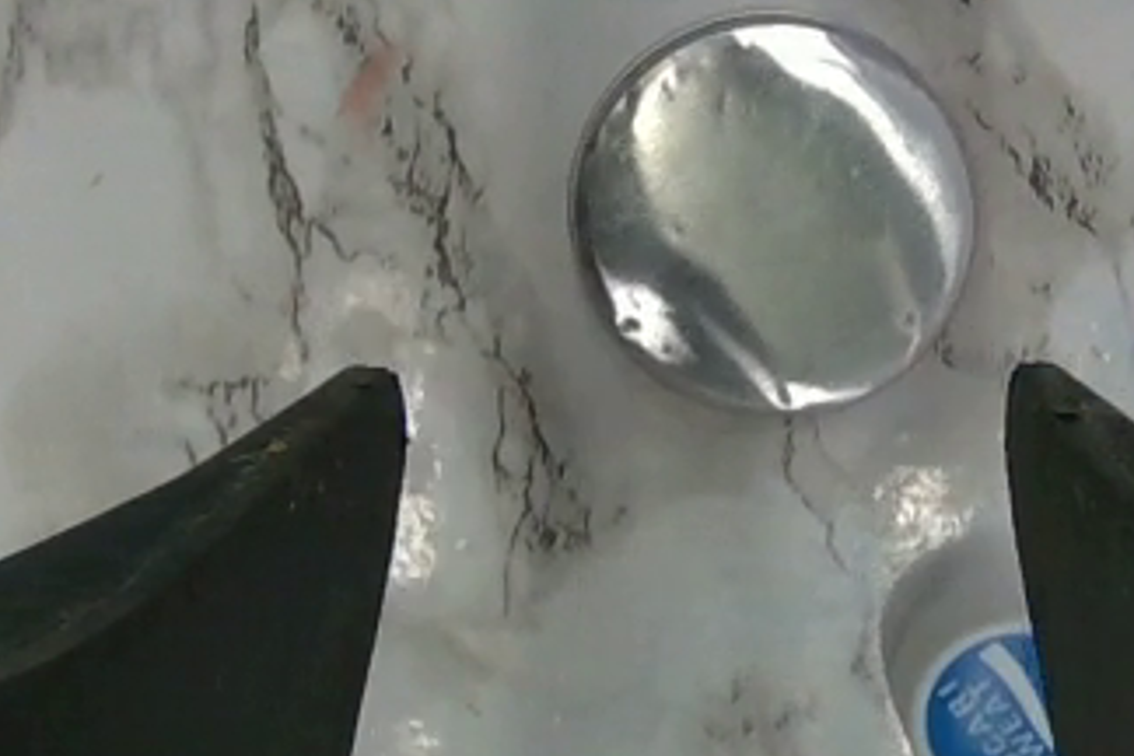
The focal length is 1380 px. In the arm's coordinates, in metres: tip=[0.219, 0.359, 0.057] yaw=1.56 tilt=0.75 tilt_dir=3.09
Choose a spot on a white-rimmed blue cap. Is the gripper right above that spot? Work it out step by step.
White-rimmed blue cap: at (974, 698)
Spot straight below the gripper: (698, 329)
Offset right in the image ≈ 0.037 m
Offset up in the image ≈ -0.049 m
Image right, in the arm's axes = (cos(yaw), sin(yaw)) = (cos(1.56), sin(1.56)) = (0.011, 1.000)
Image up, in the arm's axes = (-sin(yaw), cos(yaw)) = (-1.000, 0.011)
Move = offset right * image right + offset up * image up = 0.037 * (0.011, 1.000) + (-0.049) * (-1.000, 0.011) = (0.049, 0.036) m
Goal = tip + move = (0.219, 0.359) + (0.049, 0.036) = (0.268, 0.395) m
Distance to move = sqrt(0.049^2 + 0.036^2) = 0.061 m
Lined up (within 0.02 m)? 0.061 >= 0.02, so no
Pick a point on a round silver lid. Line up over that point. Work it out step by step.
Round silver lid: at (771, 215)
Spot straight below the gripper: (698, 329)
Offset right in the image ≈ 0.011 m
Offset up in the image ≈ 0.015 m
Image right, in the arm's axes = (cos(yaw), sin(yaw)) = (cos(1.56), sin(1.56)) = (0.011, 1.000)
Image up, in the arm's axes = (-sin(yaw), cos(yaw)) = (-1.000, 0.011)
Move = offset right * image right + offset up * image up = 0.011 * (0.011, 1.000) + 0.015 * (-1.000, 0.011) = (-0.015, 0.011) m
Goal = tip + move = (0.219, 0.359) + (-0.015, 0.011) = (0.204, 0.370) m
Distance to move = sqrt((-0.015)^2 + 0.011^2) = 0.019 m
Lined up before the move (within 0.02 m)? 0.019 < 0.02, so yes
